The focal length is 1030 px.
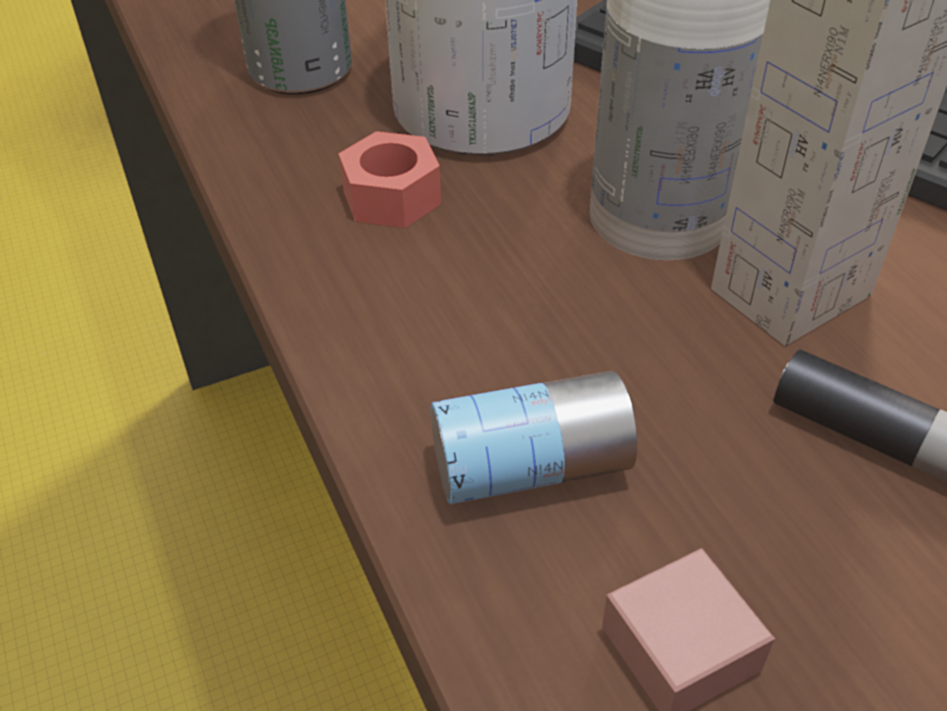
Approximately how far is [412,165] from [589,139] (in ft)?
0.29

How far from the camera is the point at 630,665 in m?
0.29

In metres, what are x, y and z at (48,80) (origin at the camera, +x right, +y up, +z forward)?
(-0.725, 0.469, 1.751)

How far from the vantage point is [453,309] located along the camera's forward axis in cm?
40.1

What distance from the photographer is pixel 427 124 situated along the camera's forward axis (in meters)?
0.46

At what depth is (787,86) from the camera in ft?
1.08

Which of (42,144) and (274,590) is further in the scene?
(42,144)

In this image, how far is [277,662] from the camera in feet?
3.27

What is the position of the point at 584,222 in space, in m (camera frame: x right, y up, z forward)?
(0.047, 0.057, 0.438)

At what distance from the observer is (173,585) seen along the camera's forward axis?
1.06 metres

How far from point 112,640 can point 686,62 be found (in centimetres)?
87.5

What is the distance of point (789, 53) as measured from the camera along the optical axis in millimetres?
322

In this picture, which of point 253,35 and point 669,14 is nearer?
point 669,14

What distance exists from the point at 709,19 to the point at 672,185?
6.8cm

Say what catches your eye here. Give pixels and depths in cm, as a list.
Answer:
- nut (391,193): 42.4 cm

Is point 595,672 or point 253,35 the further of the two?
point 253,35

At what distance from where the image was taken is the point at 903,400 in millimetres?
337

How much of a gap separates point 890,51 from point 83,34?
792mm
